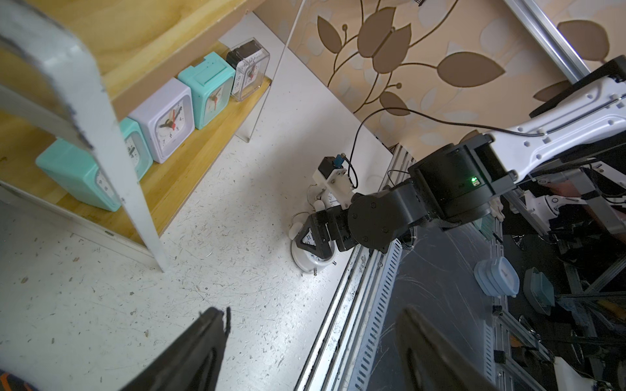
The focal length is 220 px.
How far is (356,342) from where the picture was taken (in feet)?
1.40

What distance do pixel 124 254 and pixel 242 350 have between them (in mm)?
220

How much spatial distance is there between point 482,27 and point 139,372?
2.924 feet

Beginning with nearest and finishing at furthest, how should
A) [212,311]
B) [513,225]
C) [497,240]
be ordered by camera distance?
[212,311] → [497,240] → [513,225]

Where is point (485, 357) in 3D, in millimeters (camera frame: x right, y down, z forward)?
(463, 405, 580)

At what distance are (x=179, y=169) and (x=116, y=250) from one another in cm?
18.3

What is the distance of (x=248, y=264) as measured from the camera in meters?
0.39

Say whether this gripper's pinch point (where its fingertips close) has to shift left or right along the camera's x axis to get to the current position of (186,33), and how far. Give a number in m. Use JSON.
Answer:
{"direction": "left", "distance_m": 0.056}

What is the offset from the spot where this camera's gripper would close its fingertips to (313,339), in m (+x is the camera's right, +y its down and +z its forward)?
(0.002, 0.193, 0.299)

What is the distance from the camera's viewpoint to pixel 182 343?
72 mm

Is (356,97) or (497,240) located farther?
(497,240)

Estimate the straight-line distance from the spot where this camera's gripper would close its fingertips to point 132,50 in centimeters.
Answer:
12.3

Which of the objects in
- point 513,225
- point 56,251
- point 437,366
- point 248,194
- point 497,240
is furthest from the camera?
point 513,225

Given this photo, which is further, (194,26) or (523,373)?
(523,373)

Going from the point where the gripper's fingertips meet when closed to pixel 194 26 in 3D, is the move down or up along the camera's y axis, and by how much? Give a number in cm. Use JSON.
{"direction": "up", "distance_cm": 12.4}

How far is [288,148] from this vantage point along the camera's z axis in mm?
535

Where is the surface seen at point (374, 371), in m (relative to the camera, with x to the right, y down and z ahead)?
(0.121, 0.317, 0.420)

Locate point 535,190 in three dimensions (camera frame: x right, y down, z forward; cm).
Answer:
(116.9, -2.6, 113.7)

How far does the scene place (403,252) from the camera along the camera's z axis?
1.915 ft

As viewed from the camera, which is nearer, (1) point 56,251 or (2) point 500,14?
(1) point 56,251

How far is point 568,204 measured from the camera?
1028 mm

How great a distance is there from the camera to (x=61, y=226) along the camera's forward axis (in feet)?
0.97

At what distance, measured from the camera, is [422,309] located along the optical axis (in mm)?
539

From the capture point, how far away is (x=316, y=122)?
0.62m

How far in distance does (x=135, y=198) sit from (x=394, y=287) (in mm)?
542

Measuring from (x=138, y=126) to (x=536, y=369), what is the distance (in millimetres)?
1068
